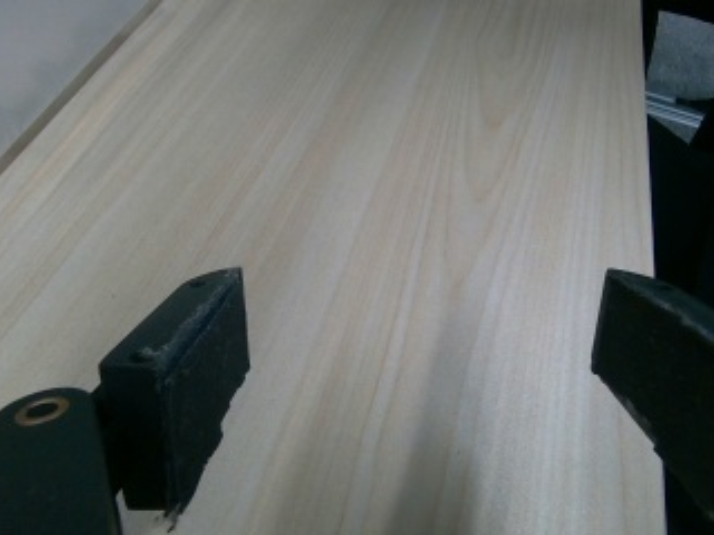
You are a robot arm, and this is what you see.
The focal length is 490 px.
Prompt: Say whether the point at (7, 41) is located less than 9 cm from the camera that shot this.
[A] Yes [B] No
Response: B

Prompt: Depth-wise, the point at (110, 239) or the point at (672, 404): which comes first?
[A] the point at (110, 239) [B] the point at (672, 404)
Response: B

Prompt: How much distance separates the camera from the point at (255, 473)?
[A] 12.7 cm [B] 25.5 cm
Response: A

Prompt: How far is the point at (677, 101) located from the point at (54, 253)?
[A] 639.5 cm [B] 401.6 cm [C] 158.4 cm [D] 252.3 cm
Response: C

